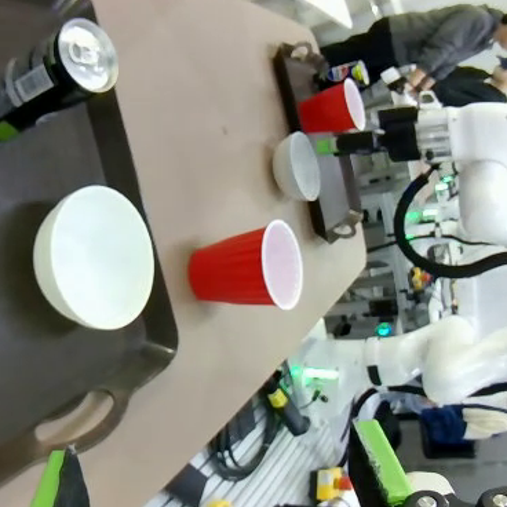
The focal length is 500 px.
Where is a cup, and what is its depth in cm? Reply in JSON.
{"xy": [255, 266], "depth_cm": 50.6}
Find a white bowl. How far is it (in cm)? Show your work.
Location: (92, 245)
Endpoints: (93, 186), (93, 328)
Apparent span = 328 - 186 = 142 px
True span ≈ 10.8 cm
Distance = focal length × true span / apparent span = 500 × 10.8 / 142 = 38.0 cm
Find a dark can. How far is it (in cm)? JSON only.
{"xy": [72, 66], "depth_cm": 29.2}
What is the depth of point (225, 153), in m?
0.679
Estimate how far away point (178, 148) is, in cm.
58.3
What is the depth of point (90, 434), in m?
0.375
